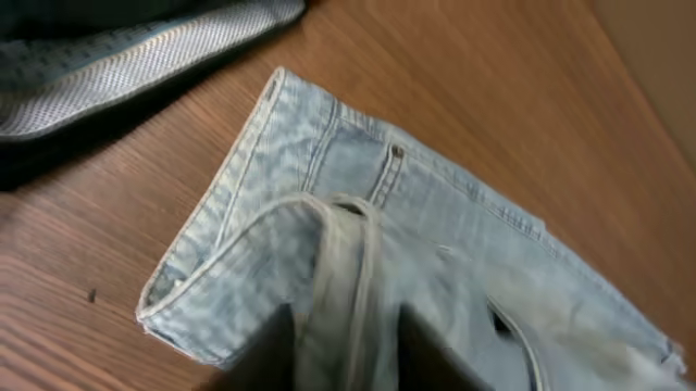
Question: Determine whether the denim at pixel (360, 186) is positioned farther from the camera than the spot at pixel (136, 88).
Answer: Yes

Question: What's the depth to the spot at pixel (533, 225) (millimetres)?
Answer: It's 312 millimetres away.

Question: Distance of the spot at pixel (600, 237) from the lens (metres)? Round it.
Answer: Maybe 0.36 metres.

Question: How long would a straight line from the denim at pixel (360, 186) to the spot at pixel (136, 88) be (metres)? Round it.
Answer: Straight line: 0.14 metres.

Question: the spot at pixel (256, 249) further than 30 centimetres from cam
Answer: No

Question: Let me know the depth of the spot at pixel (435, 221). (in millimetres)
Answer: Maybe 260 millimetres.

